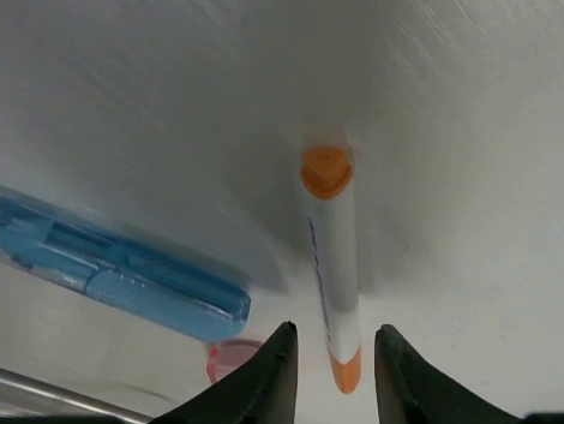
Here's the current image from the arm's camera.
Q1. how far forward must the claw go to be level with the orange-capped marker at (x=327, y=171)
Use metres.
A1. 0.006m

